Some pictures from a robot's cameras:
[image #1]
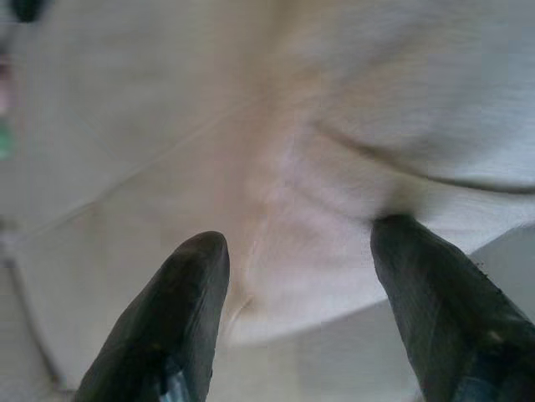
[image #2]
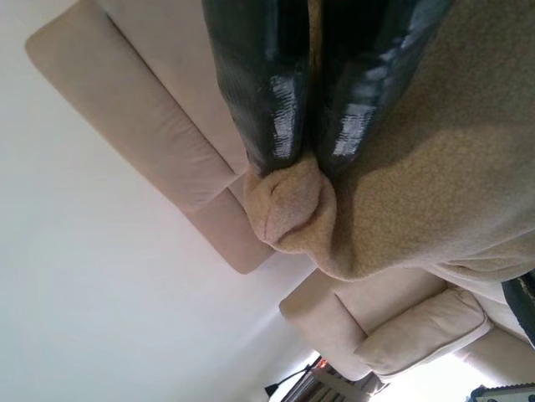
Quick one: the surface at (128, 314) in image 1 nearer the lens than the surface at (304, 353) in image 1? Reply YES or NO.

YES.

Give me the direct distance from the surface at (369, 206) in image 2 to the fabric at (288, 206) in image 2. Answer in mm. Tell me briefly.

Just about 27 millimeters.

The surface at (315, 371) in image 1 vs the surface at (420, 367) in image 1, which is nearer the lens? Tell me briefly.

Looks like the surface at (420, 367) in image 1.

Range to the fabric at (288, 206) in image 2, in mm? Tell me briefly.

About 80 millimeters from the camera.

